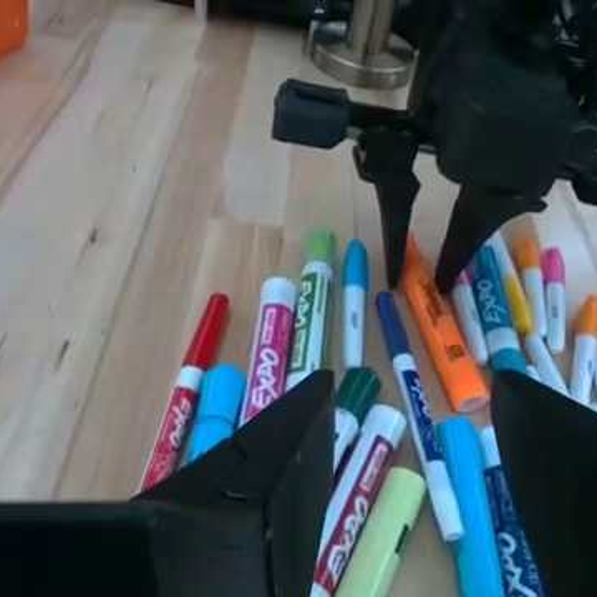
the blue marker at x=438, y=481 vertical alignment error from the tool axis, hand camera - down by 9 cm
forward gap from fingertips along the approach axis to the blue marker at x=438, y=481 - 9 cm
closer object to fingertips the yellow-green marker at x=383, y=554 vs the light green marker at x=309, y=350 - the yellow-green marker
the blue marker at x=438, y=481 side relative to gripper (left/right) - right
